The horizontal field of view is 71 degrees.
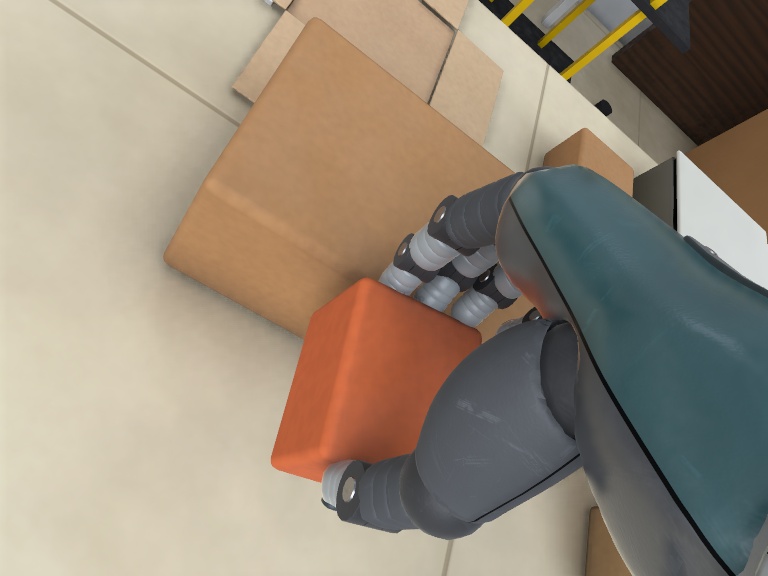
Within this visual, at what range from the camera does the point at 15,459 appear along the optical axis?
22.6 cm

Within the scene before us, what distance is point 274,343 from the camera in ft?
1.00

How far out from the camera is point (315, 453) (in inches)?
6.82

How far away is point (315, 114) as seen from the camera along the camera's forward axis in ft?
0.85

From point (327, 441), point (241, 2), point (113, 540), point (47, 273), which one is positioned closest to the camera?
point (327, 441)

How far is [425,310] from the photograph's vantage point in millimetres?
209

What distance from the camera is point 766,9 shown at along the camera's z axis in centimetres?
221.6

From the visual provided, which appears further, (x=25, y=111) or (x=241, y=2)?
(x=241, y=2)

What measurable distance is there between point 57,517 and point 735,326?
25.8cm

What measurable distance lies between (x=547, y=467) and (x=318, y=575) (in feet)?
0.73

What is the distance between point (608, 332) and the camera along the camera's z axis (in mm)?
86

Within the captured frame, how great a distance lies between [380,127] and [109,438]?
0.657 feet

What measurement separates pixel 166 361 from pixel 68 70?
17.0 cm

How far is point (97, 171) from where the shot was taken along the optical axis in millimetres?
285

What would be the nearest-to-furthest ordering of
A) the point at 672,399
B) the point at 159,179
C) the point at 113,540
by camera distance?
the point at 672,399 → the point at 113,540 → the point at 159,179

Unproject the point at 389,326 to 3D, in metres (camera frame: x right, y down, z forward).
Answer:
(0.002, 0.014, 0.198)

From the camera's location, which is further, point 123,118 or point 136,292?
point 123,118

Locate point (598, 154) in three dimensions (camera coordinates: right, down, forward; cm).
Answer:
(19.0, -11.8, 47.6)

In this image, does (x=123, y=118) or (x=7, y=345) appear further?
(x=123, y=118)

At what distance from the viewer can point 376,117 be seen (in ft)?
0.92

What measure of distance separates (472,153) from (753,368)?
0.859 ft

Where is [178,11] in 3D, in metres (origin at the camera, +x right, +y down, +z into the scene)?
(-0.133, -0.179, 0.347)

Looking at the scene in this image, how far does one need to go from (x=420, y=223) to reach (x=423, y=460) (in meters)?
0.17
